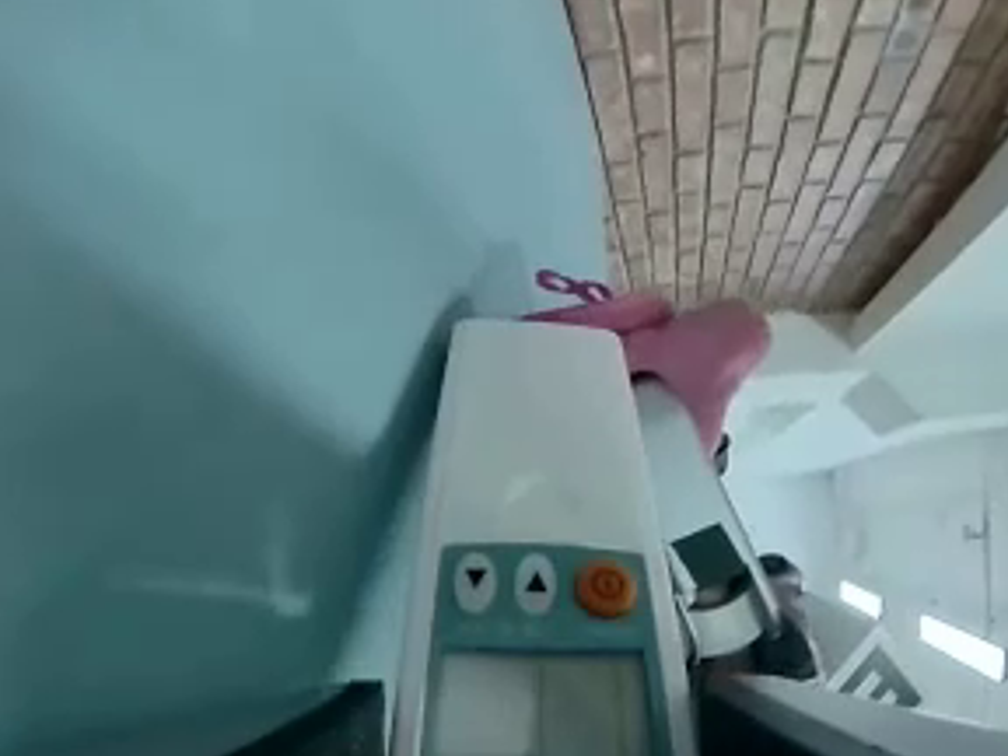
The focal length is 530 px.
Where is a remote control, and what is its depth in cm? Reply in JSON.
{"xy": [540, 635], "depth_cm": 9.2}
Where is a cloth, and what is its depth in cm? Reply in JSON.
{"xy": [656, 334], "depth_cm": 19.5}
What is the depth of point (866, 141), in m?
0.73
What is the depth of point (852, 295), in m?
1.33
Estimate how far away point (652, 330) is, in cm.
19.6
